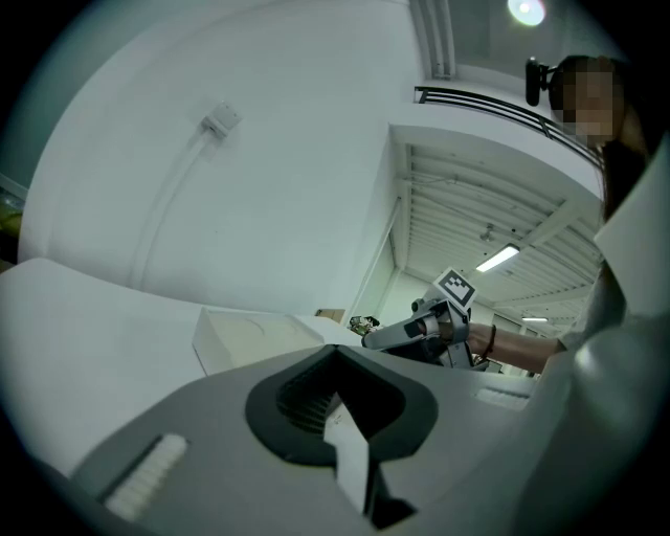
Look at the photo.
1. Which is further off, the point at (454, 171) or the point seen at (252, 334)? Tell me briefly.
The point at (454, 171) is farther.
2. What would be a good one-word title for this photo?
Robotics
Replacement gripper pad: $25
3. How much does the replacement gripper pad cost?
$25
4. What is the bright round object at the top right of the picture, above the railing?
It is a ceiling light.
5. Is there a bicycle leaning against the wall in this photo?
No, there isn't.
